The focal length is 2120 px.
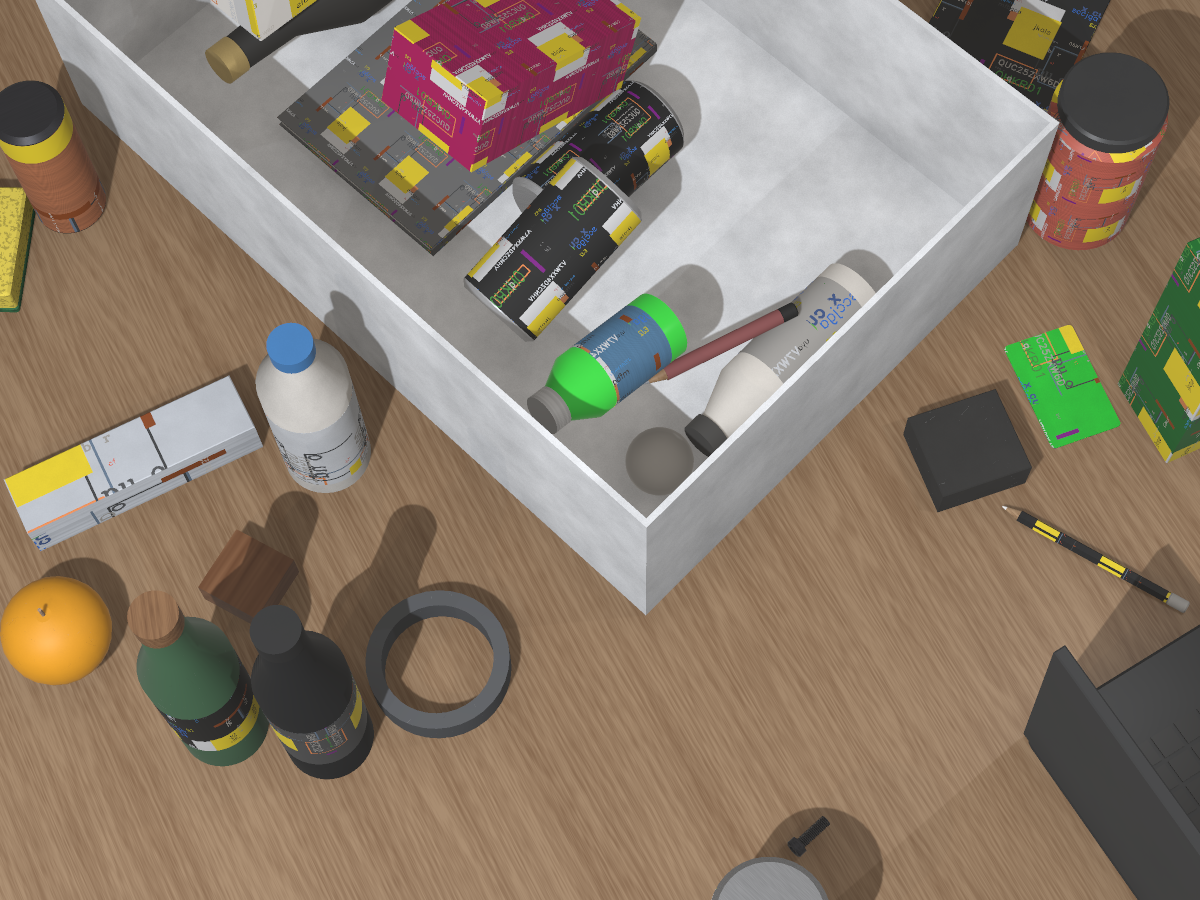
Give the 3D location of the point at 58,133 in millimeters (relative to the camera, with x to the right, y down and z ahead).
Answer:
(-378, -221, 1478)

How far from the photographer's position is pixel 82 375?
1.544 meters

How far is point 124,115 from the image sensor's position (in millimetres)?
1557

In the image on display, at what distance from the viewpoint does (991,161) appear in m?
1.506

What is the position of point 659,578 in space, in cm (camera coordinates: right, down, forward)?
(4.0, 8.6, 142.2)

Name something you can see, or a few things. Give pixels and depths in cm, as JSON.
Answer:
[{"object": "bottle", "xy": [309, 695], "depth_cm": 127.9}, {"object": "block", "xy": [248, 577], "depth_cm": 145.4}]

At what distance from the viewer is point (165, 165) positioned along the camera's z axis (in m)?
1.574

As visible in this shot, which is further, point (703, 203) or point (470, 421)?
point (703, 203)

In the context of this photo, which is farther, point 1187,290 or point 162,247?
point 162,247

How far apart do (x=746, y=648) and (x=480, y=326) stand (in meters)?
0.310

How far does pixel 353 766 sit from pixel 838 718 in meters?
0.328

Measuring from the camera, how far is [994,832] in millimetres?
1401

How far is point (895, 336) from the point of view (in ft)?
4.826

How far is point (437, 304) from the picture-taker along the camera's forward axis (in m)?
1.558

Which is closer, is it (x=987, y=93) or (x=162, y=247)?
(x=987, y=93)

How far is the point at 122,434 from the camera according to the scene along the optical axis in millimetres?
1485

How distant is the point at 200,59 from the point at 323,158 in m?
0.135

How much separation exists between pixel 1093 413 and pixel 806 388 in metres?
0.259
